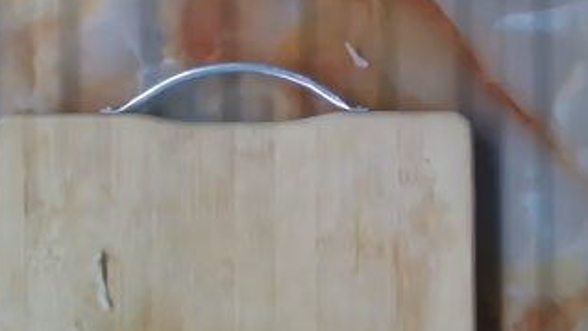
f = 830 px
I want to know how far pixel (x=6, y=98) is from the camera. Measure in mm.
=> ~442 mm
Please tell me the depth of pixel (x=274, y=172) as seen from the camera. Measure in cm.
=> ~41.1 cm
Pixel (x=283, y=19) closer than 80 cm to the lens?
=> yes
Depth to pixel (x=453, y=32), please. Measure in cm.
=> ~41.9 cm
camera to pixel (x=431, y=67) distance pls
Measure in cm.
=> ~42.0 cm
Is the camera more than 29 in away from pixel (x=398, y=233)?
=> no
